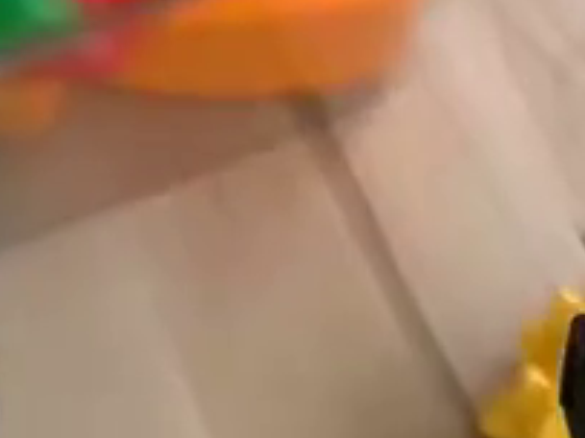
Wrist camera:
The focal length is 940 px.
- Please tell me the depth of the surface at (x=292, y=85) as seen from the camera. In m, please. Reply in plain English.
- The camera is 0.207 m from the surface at (x=292, y=85).
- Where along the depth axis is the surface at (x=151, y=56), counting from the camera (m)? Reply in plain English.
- 0.188 m, roughly.
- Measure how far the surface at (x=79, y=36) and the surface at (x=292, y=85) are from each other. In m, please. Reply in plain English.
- Just about 0.054 m.
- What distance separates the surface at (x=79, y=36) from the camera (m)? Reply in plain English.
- Close to 0.171 m.
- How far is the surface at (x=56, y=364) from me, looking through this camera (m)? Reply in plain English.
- Roughly 0.181 m.
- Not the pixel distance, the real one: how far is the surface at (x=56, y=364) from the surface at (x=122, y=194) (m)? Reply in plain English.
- My estimate is 0.039 m.
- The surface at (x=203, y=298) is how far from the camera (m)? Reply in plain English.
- The camera is 0.189 m from the surface at (x=203, y=298).
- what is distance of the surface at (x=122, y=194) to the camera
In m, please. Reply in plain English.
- Depth: 0.197 m.
